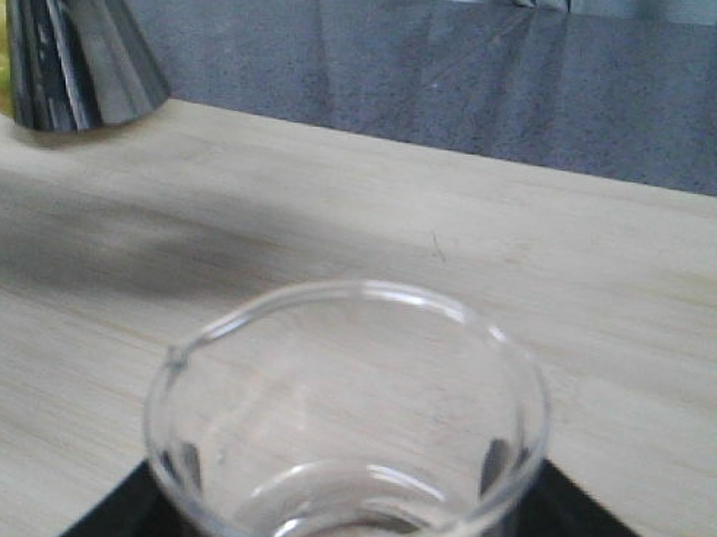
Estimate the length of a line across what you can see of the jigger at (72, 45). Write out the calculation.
Actual size ≈ 3.4 cm
Edges: (11, 50), (145, 41)
Size in the image = √((145 - 11)² + (50 - 41)²) = 134 px
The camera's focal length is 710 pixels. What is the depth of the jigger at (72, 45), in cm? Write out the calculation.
Distance = focal length · actual size / size in the image = 710 · 3.4 / 134 = 18.0 cm
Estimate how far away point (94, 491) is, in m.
0.16
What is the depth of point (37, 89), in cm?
18.8
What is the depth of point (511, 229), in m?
0.24
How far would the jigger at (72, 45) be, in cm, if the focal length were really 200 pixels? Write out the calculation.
Distance = focal length · actual size / size in the image = 200 · 3.4 / 134 = 5.1 cm
